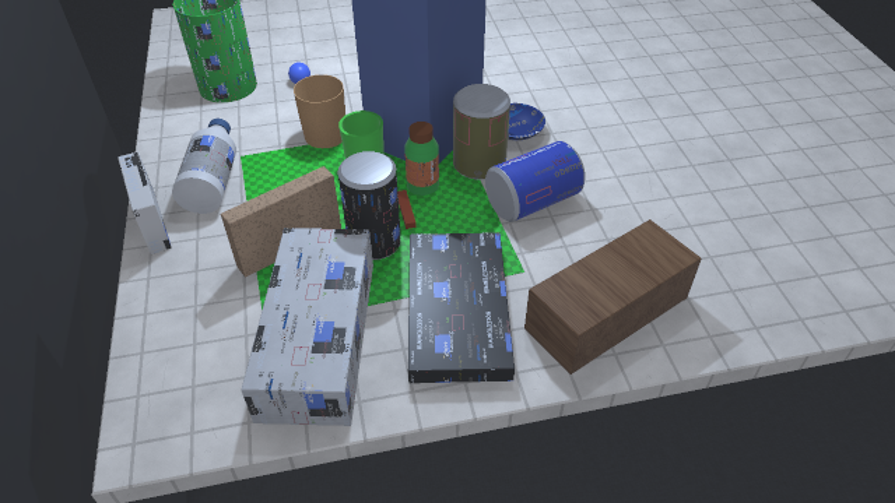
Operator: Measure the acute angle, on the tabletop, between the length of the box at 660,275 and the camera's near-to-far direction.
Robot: 54°.
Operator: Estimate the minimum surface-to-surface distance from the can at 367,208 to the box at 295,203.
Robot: 1.7 cm.
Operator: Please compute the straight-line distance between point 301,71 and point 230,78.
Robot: 10.8 cm.
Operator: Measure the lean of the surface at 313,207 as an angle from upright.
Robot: 0°.
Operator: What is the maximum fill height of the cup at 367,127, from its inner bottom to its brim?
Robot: 6.3 cm.
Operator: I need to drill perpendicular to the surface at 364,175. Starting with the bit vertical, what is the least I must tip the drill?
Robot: 0°.
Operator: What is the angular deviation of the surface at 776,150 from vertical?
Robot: 90°.
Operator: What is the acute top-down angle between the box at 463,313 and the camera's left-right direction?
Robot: 88°.
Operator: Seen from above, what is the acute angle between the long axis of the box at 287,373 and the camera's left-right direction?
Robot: 88°.
